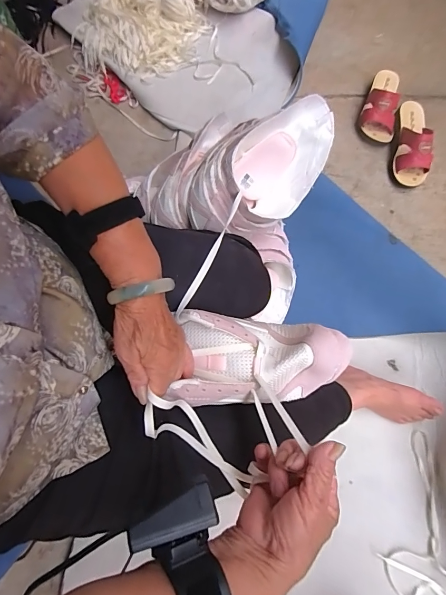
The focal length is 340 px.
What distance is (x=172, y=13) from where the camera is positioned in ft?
2.856

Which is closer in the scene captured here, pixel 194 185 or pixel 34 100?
pixel 34 100

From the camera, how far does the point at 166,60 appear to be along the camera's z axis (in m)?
0.871

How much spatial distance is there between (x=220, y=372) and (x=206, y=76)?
0.839m

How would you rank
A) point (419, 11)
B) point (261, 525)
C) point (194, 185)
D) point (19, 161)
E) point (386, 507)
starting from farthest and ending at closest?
1. point (419, 11)
2. point (386, 507)
3. point (194, 185)
4. point (261, 525)
5. point (19, 161)

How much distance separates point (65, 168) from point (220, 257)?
218mm

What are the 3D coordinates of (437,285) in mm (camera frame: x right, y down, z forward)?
(416, -30, 718)

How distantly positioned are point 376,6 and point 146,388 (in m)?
1.295

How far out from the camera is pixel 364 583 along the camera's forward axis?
2.265 feet

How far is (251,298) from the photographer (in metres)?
0.446

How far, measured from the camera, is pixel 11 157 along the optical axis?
26.5 centimetres

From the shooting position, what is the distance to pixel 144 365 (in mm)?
319

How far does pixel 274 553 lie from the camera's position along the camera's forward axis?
11.15 inches

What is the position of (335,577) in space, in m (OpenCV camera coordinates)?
(0.193, 0.491, 0.692)

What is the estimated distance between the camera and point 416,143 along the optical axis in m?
0.809

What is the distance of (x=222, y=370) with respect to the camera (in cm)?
38.5

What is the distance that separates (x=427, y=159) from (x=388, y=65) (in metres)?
0.336

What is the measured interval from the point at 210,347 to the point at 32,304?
0.670ft

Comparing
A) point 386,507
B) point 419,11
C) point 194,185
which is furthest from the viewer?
point 419,11

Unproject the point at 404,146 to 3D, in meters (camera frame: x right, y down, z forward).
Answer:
(0.428, -0.367, 0.827)

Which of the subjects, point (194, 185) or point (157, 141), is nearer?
point (194, 185)

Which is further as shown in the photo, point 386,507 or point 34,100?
point 386,507

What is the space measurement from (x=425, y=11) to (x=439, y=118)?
0.386m
